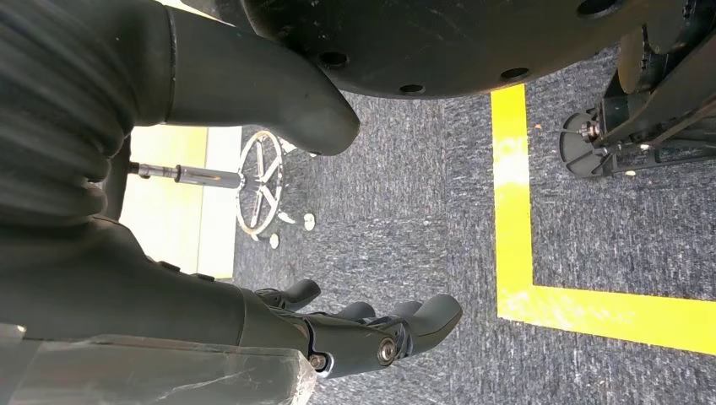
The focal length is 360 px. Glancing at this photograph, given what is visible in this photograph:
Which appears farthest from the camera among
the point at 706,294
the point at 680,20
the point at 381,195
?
the point at 381,195

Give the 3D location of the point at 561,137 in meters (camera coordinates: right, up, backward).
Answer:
(0.405, 0.138, -0.714)

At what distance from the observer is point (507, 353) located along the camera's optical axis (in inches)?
29.50

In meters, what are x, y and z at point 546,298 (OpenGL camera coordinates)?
(0.372, -0.178, -0.709)

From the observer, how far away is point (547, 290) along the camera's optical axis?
70.9 cm

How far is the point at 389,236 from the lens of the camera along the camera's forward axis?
991mm

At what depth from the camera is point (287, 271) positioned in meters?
1.289

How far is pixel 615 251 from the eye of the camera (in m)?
0.638

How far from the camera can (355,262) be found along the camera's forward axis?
1067 millimetres

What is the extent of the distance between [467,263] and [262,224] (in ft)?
2.729

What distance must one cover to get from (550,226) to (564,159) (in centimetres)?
13.3

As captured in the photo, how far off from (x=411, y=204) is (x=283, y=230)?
1.842 ft

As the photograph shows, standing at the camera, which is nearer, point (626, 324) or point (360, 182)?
point (626, 324)

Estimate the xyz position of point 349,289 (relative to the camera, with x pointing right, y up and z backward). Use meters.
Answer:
(-0.020, -0.244, -1.075)

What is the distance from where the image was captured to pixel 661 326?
58.6 centimetres

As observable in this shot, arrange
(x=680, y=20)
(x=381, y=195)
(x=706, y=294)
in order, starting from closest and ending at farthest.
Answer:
(x=680, y=20), (x=706, y=294), (x=381, y=195)

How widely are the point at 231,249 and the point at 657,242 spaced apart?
1.382m

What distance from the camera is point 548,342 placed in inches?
27.50

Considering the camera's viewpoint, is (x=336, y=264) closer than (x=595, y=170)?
No

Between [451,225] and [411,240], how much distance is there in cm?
12.0

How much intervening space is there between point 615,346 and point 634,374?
0.047 metres

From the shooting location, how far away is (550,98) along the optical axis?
2.418 feet

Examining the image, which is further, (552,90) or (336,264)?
(336,264)
